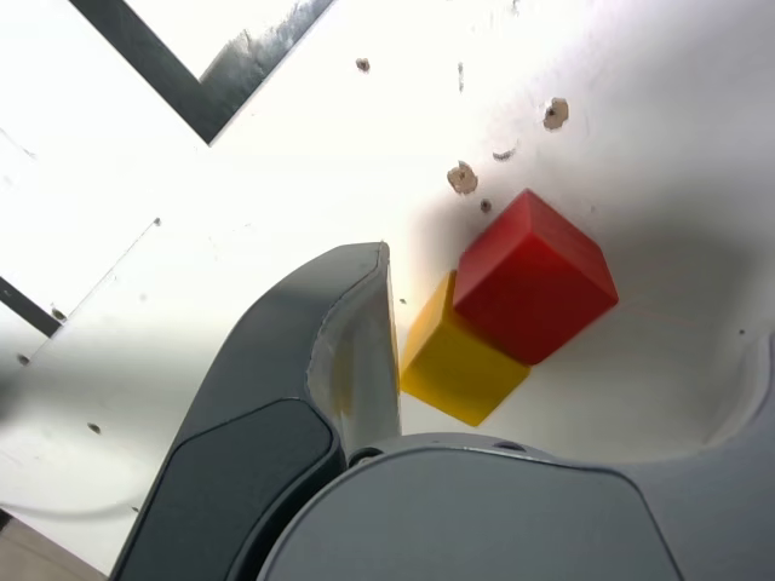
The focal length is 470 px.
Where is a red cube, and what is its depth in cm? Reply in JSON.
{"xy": [534, 283], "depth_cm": 15.7}
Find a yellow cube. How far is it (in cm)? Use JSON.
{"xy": [453, 372], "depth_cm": 18.5}
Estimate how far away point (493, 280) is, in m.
0.160
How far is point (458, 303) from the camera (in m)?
0.169
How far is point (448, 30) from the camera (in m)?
0.158
